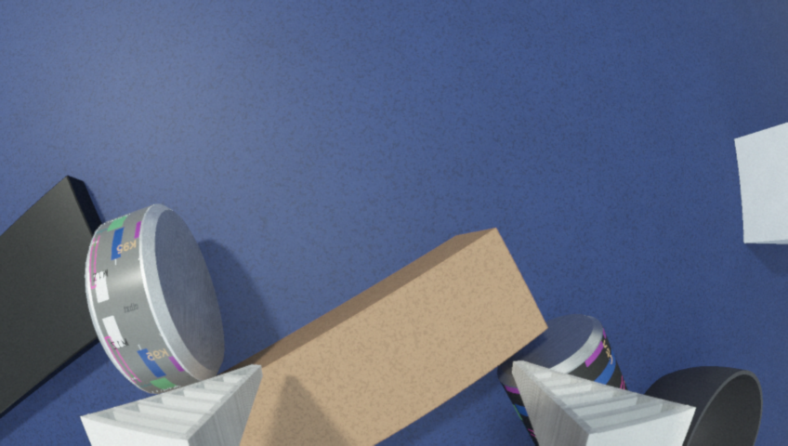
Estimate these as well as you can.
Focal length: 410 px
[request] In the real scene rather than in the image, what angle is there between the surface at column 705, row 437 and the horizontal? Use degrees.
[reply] 74
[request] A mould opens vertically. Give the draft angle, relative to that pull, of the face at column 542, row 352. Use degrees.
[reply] 0
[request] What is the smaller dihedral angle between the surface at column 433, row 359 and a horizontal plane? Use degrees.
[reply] 0
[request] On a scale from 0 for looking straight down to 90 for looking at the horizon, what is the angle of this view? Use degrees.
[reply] 12
